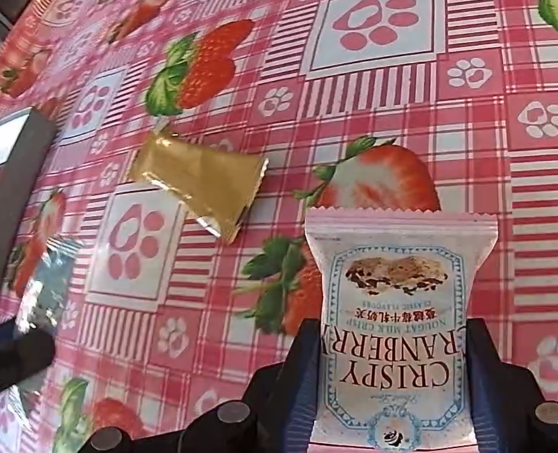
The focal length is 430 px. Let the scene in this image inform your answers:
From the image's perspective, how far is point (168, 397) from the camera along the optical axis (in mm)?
177

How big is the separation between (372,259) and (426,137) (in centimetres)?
7.3

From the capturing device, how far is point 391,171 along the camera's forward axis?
16.4 centimetres

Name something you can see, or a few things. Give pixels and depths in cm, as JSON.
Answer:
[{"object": "cranberry packet", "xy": [396, 337], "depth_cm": 10.3}]

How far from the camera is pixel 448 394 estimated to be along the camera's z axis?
95 mm

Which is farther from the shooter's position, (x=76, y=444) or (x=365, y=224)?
(x=76, y=444)

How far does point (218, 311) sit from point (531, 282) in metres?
0.12

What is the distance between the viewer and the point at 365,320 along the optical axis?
0.11 m

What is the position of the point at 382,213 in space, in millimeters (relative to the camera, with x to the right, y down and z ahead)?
(30, -4, 124)

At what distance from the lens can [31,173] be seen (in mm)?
336

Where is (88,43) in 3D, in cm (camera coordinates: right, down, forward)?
(-22.6, -19.5, 42.4)

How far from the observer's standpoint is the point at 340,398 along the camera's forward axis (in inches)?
4.13

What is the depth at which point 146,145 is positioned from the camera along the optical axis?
235 millimetres

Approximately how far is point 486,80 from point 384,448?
0.15 m

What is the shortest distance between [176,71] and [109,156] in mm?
73

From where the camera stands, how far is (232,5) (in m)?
0.29

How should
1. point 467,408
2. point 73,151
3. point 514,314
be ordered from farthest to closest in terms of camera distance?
point 73,151, point 514,314, point 467,408

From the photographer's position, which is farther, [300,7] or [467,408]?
[300,7]
